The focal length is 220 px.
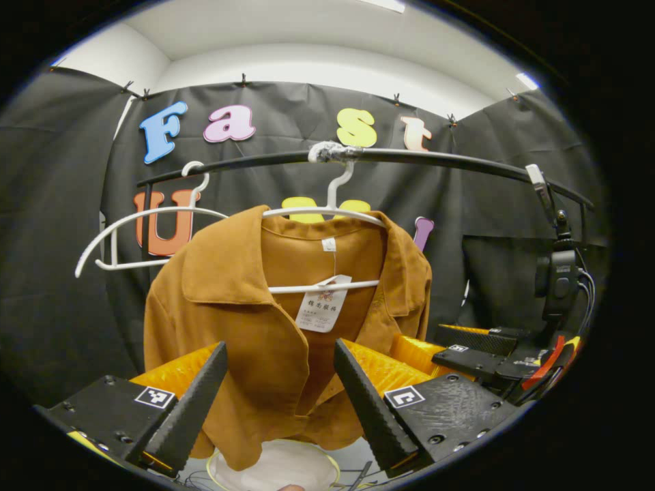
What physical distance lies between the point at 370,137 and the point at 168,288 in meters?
0.92

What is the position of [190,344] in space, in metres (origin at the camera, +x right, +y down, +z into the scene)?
(-0.127, 0.111, 0.159)

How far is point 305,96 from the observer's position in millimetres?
748

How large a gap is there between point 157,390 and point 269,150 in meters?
0.85

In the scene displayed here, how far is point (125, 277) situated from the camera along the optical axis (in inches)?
23.15

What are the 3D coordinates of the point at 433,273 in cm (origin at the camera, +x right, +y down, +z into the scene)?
(45.5, 12.9, 84.2)

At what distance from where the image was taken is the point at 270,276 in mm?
209

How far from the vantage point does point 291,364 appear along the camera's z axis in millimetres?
194

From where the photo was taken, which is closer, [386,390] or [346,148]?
[386,390]

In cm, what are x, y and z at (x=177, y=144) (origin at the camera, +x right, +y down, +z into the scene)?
(-59.1, -48.7, 65.0)

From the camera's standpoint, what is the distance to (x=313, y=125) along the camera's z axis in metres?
0.77

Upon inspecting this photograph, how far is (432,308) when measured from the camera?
2.759 ft

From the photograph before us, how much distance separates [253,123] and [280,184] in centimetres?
32.9

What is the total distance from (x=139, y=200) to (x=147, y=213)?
65.1 centimetres

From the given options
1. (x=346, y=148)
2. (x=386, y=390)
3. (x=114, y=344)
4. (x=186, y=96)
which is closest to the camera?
(x=386, y=390)

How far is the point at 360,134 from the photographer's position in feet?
2.61

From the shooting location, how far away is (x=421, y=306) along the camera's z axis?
26.9 cm

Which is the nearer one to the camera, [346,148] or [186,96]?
[346,148]

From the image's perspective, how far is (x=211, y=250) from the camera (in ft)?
0.54

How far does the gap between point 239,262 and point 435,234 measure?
2.822 feet

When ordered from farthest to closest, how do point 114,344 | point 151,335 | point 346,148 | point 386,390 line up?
1. point 114,344
2. point 346,148
3. point 151,335
4. point 386,390

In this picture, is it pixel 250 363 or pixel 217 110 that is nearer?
pixel 250 363

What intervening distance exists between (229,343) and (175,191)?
2.539 ft
